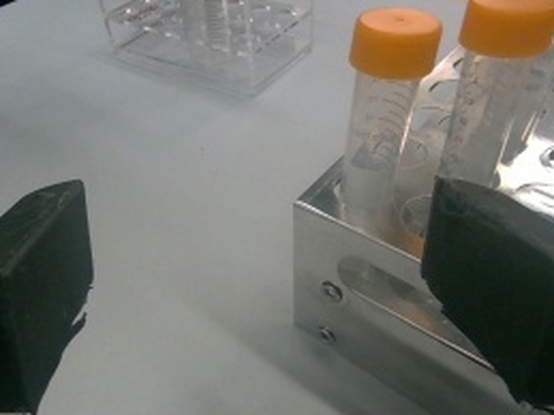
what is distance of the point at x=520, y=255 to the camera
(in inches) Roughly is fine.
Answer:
From the lens, the point at x=520, y=255 is about 3 in away.
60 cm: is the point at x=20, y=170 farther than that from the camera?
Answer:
no
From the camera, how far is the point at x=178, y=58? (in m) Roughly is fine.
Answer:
Relative to the camera, the point at x=178, y=58 sits at a depth of 0.37 m.
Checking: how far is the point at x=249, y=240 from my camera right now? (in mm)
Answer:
Looking through the camera, the point at x=249, y=240 is about 238 mm away.
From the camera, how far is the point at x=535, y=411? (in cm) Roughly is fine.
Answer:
Measured from the camera, the point at x=535, y=411 is 14 cm away.
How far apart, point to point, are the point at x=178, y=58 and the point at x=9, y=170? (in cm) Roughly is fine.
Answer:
A straight line from the point at x=178, y=58 to the point at x=9, y=170 would be 16 cm long.
